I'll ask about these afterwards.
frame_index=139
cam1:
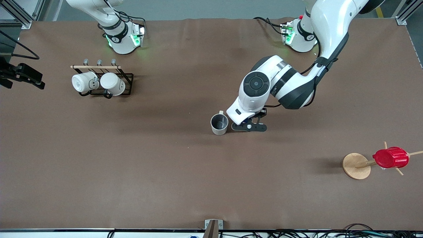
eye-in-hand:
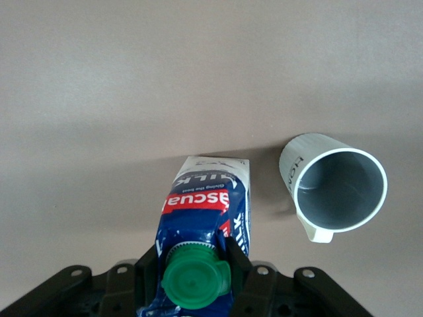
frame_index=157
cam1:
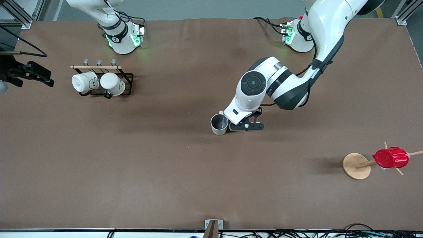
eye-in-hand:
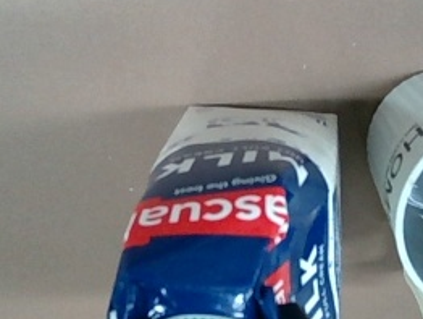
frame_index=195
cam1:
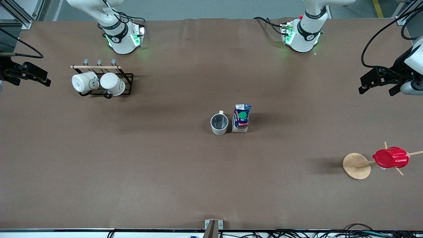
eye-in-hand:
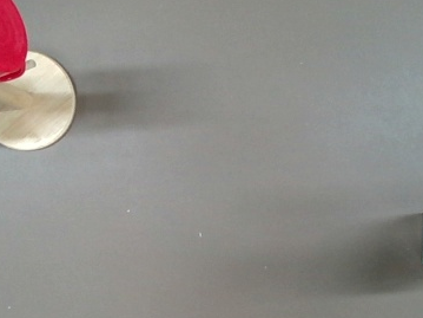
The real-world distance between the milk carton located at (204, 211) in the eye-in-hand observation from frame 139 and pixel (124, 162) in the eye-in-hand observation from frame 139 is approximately 229mm.
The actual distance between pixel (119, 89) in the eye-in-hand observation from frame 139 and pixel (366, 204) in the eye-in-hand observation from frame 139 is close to 302mm.
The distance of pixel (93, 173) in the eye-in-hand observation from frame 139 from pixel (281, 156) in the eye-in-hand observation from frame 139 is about 250mm.
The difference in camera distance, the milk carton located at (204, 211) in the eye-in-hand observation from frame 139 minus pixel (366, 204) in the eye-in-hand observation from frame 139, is -99mm.
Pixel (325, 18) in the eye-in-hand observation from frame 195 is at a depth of 616mm.
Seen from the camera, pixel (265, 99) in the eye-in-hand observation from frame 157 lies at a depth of 311mm.
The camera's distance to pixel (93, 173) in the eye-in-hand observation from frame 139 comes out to 348mm.
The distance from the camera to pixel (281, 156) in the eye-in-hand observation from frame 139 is 319mm.
